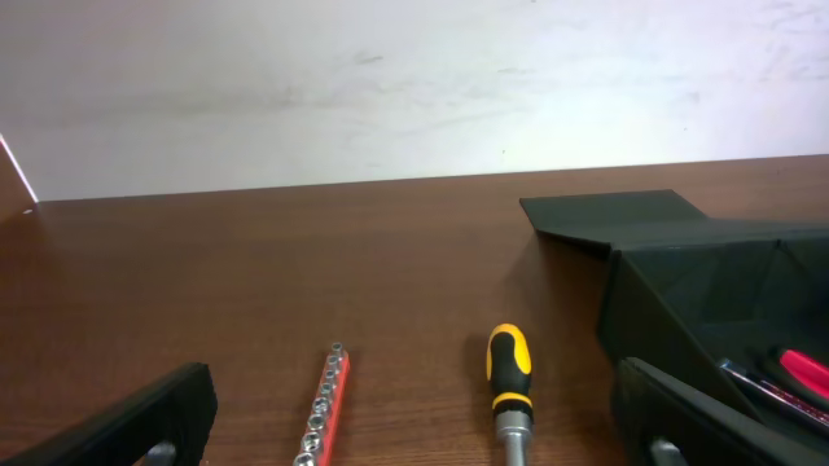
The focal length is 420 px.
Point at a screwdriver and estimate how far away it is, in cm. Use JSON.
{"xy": [508, 351], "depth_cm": 28.9}
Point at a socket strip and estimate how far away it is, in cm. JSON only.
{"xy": [324, 420], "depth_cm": 25.8}
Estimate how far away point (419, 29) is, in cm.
52.2
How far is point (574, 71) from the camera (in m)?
0.56
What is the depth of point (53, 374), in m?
0.32
